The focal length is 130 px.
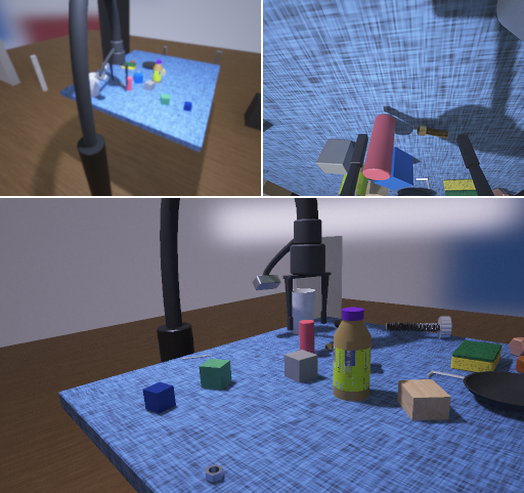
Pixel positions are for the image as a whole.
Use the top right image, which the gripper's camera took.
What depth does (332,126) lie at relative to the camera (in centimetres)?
21.1

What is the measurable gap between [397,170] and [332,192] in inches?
15.21

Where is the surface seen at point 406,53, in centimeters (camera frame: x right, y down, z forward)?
(1.2, -4.2, 12.2)

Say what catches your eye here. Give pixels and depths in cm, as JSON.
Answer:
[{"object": "cylinder", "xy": [380, 149], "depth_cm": 14.5}, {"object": "bolt", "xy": [431, 131], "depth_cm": 18.3}, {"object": "cube", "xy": [399, 171], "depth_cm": 21.6}, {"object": "block", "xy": [376, 191], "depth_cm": 33.4}, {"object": "hex key", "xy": [424, 179], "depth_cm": 32.1}, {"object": "sponge", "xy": [460, 190], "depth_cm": 30.2}]

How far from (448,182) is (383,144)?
0.875ft

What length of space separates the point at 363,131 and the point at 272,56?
0.141 meters

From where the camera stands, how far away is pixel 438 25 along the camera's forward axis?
0.104 m

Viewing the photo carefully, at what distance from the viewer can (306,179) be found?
0.392 metres

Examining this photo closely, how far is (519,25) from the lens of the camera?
7.1 centimetres

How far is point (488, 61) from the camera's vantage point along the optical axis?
0.396 feet

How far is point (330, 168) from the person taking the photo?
0.712ft

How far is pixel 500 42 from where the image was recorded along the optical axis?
0.357 feet

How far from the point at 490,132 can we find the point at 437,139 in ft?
0.252

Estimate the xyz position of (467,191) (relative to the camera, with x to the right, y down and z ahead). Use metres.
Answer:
(0.165, 0.207, 0.295)

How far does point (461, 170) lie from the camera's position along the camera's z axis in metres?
0.286
